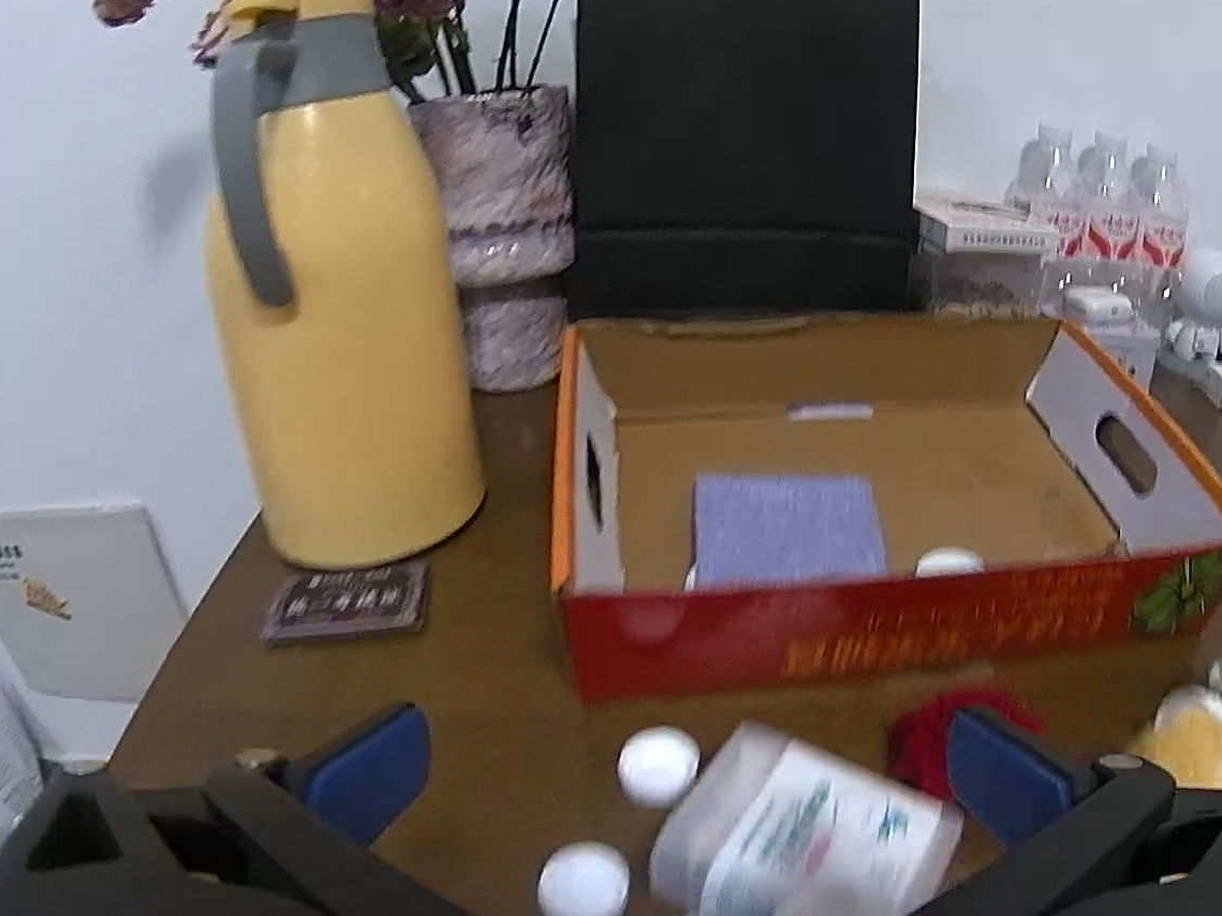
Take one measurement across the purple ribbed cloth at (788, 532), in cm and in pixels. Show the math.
True span: about 10.1 cm
Edges: (693, 532), (882, 532)
Span in pixels = 882 - 693 = 189 px
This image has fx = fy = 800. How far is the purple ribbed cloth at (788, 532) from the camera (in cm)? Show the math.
Depth = focal length * true span / span in pixels = 800 * 10.1 / 189 = 42.8 cm
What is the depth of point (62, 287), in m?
0.644
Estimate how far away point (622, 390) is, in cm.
49.2
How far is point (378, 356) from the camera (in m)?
0.375
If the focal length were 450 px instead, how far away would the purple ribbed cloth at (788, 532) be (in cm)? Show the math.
Depth = focal length * true span / span in pixels = 450 * 10.1 / 189 = 24.0 cm
